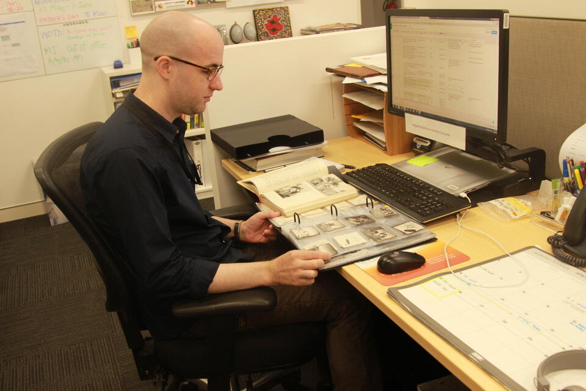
Query: Give me a length estimate for the silver laptop.
Result: About 0.30 m
Query: Give me a length estimate for the photo album binder.
Result: About 0.36 m
Query: Please determine how far apart the silver laptop seen at (456, 171) and the photo album binder seen at (351, 230) are.
Result: About 0.39 m
Query: Estimate, in the real 3D scene, the distance from the computer monitor seen at (449, 73) to the open book seen at (300, 187).
Result: About 0.46 m
Query: Give the depth of the photo album binder relative to the camera.
Result: About 1.85 m
